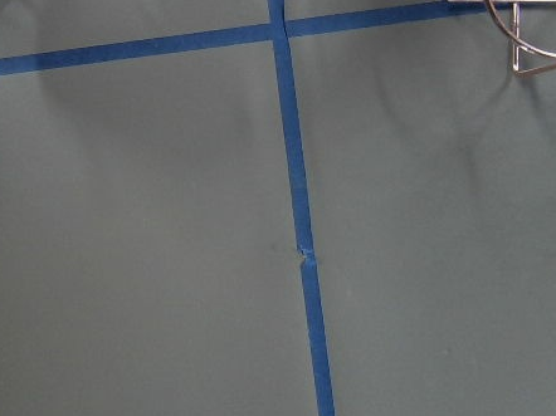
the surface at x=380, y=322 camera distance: 14.0 inches
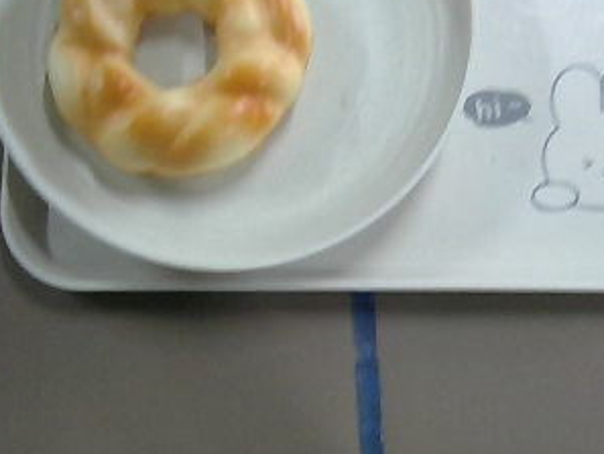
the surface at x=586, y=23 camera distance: 16.1 inches
